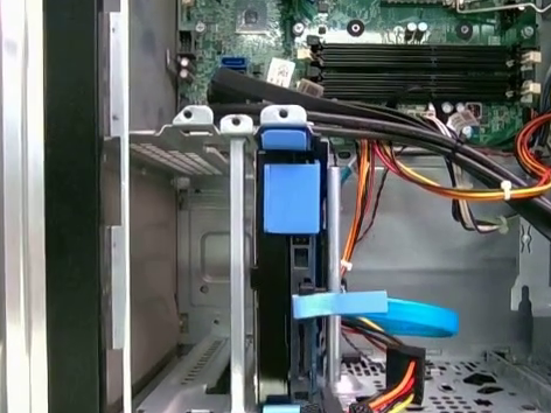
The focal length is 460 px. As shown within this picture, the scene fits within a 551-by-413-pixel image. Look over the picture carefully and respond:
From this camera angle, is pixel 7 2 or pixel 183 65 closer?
pixel 183 65

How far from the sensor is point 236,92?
26.0 cm

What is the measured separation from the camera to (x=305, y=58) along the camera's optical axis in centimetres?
30.6

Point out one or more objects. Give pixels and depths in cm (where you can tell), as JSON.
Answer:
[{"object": "disk", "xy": [287, 295], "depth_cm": 18.0}, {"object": "blue data cable", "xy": [385, 312]}]

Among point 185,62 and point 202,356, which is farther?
point 185,62

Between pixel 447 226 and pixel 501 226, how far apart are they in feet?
0.149

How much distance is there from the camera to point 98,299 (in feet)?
0.533

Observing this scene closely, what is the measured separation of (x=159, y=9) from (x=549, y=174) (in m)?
0.243

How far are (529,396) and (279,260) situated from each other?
6.78 inches

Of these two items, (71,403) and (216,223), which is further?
(216,223)

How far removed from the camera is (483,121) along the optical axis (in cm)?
31.4

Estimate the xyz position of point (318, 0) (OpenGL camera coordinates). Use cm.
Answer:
(3.0, 14.0, -32.4)

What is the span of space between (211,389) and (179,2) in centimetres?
25.3

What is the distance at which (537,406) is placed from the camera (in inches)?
8.90

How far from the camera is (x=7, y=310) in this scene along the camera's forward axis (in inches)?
13.54

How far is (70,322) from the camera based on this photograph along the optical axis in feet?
0.530

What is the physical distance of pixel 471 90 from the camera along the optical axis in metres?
0.309

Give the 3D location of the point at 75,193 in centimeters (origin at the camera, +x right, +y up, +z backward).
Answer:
(-6.8, 0.4, -16.4)
